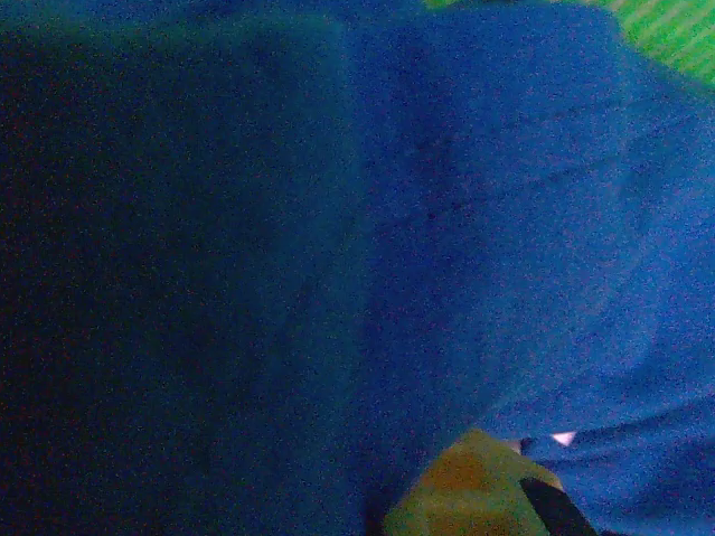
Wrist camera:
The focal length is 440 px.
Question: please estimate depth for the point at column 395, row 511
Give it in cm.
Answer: approx. 5.5 centimeters

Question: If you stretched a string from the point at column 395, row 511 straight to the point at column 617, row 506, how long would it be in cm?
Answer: approx. 18.1 centimeters

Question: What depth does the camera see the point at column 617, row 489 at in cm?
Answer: approx. 18.3 centimeters

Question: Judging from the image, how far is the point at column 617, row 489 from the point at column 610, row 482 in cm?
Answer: approx. 0.4 centimeters

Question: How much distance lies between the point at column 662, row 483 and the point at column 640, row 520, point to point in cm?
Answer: approx. 1.8 centimeters

